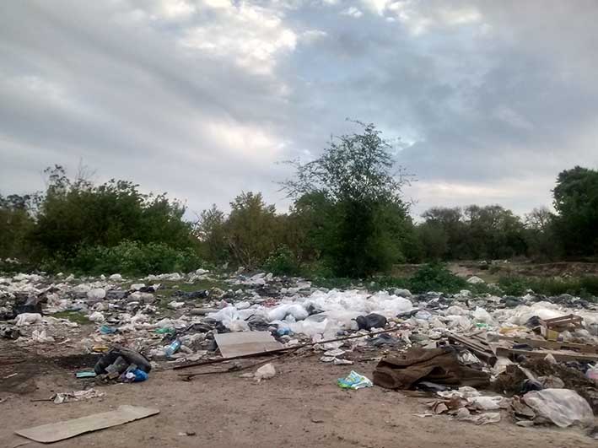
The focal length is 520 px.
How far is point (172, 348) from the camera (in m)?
6.129
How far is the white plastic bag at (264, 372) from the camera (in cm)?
523.8
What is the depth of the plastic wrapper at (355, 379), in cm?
488.7
